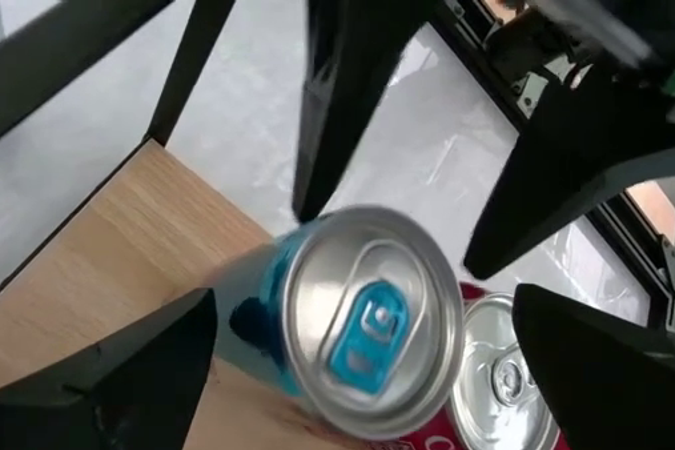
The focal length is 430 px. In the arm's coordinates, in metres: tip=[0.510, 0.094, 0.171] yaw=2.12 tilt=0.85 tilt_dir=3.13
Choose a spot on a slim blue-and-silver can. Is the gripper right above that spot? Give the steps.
Slim blue-and-silver can: pixel (338, 300)
Going straight down, the gripper lands at: (366, 313)
Error right in the image ~ -0.014 m
Error up in the image ~ 0.000 m
Image right, in the arm's axes = (cos(yaw), sin(yaw)) = (cos(2.12), sin(2.12)) = (-0.522, 0.853)
Image up, in the arm's axes = (-sin(yaw), cos(yaw)) = (-0.853, -0.522)
Move = error right * image right + error up * image up = -0.014 * (-0.522, 0.853) + 0.000 * (-0.853, -0.522) = (0.007, -0.012) m
New position = tip + move = (0.510, 0.094) + (0.007, -0.012) = (0.517, 0.082) m
Distance to move = sqrt(0.007**2 + (-0.012)**2) = 0.014 m
Lined up (within 0.02 m)? 0.014 < 0.02, so yes
